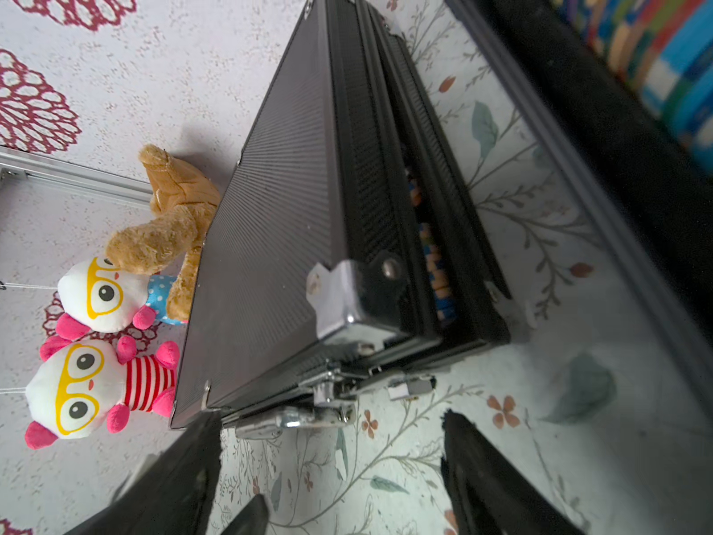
Query: What is the depth value of the spot at (648, 388), in centimeters? Digits only.
Result: 9.5
Query: Does the spot at (374, 285) sit beyond the 4 cm mark from the camera? Answer yes or no.
Result: Yes
Query: The spot at (534, 475) — depth, in centimeters? Digits only.
Result: 11.4
Query: How far does the camera sit from the spot at (152, 280), in centimeters? Digits only.
Result: 48.6
Query: Check whether the distance from the camera to the spot at (16, 177) is below 20 cm. Answer yes or no.
Result: No
Query: The spot at (93, 86) is how far from the camera, in centimeters? Digits only.
Result: 40.1
